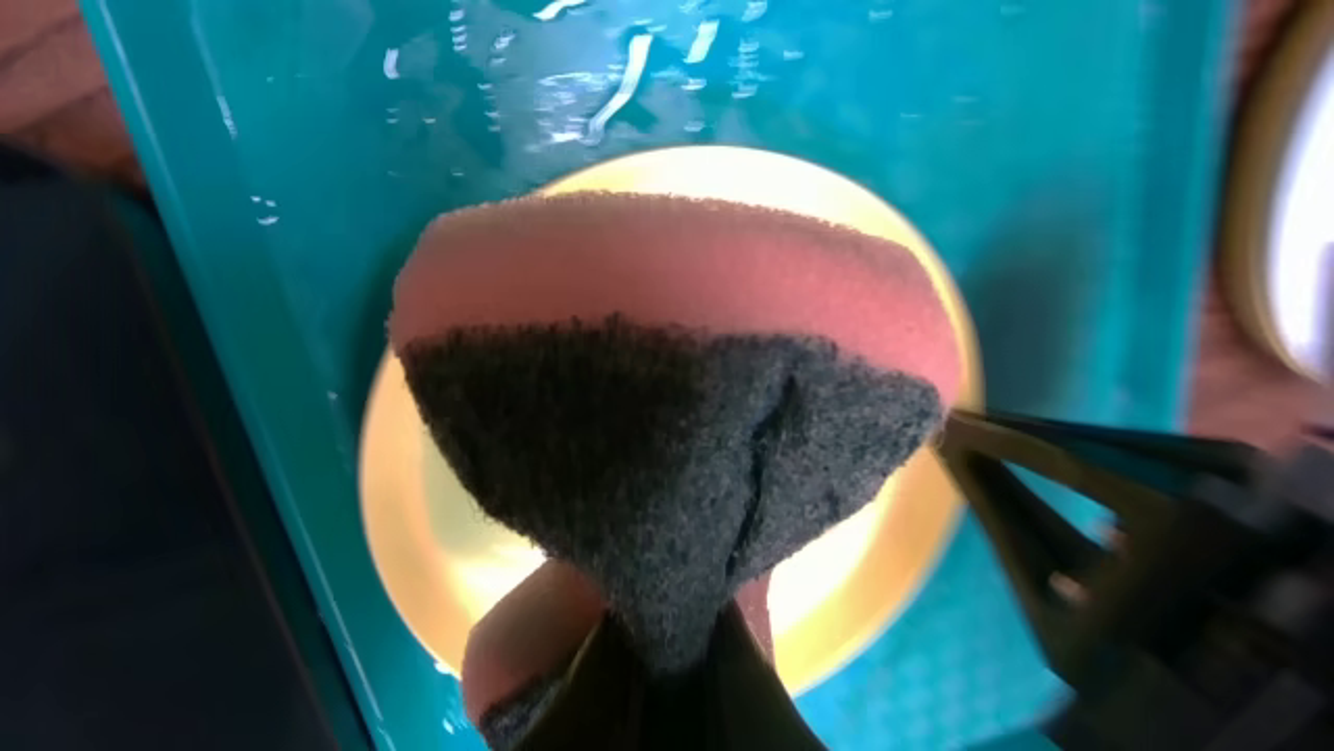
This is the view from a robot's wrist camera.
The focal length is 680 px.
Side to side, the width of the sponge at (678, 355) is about 0.050 m.
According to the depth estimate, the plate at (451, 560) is 0.212 m from the camera.
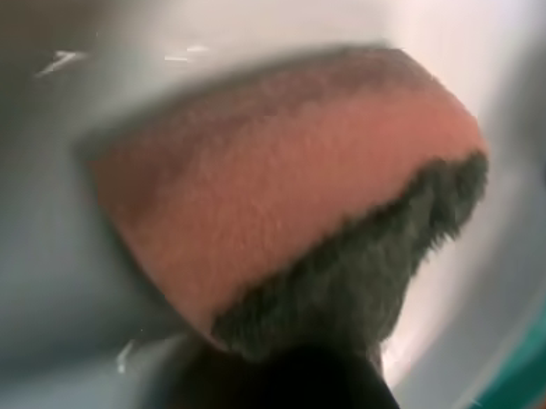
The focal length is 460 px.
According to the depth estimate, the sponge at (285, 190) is 0.074 m from the camera.
